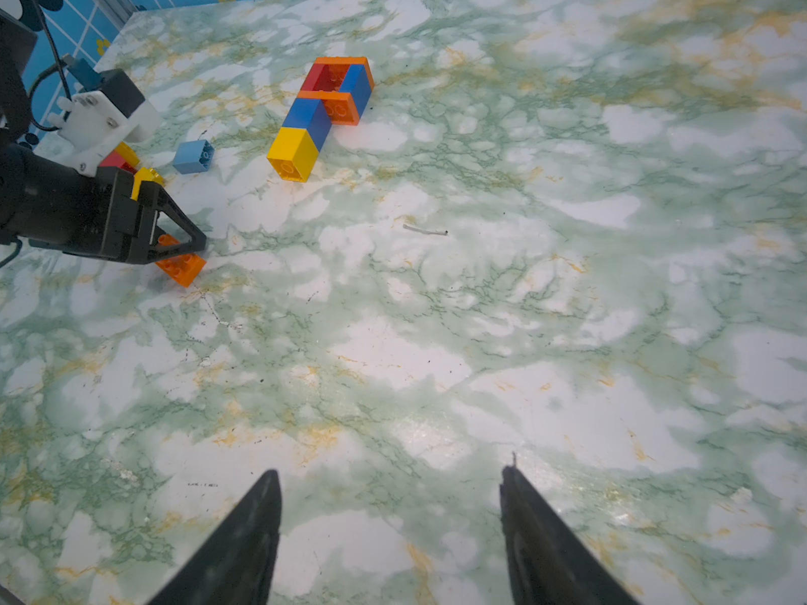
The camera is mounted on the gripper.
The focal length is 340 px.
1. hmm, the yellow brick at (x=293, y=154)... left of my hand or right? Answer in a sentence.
With the gripper as reference, the yellow brick at (x=293, y=154) sits to the left.
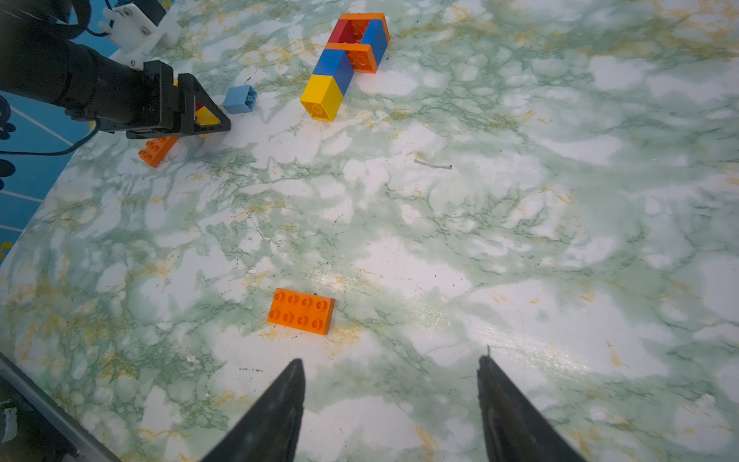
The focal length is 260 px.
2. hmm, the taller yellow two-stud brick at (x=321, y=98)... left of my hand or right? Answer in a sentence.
With the gripper as reference, the taller yellow two-stud brick at (x=321, y=98) sits to the left.
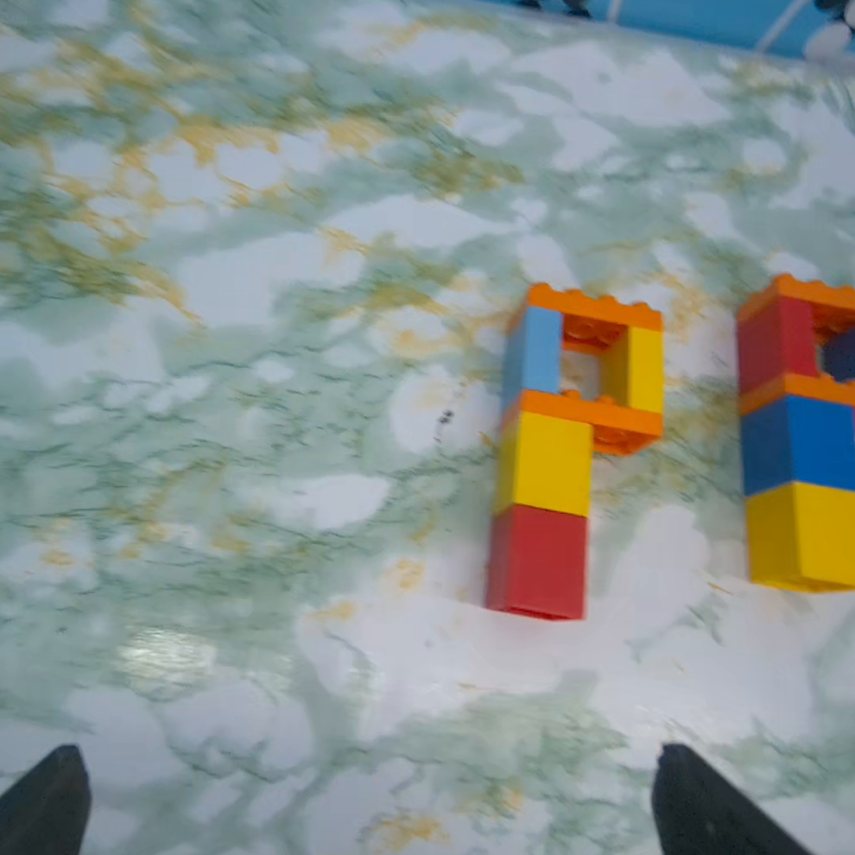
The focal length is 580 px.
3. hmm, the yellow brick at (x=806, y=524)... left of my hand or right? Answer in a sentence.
With the gripper as reference, the yellow brick at (x=806, y=524) sits to the right.
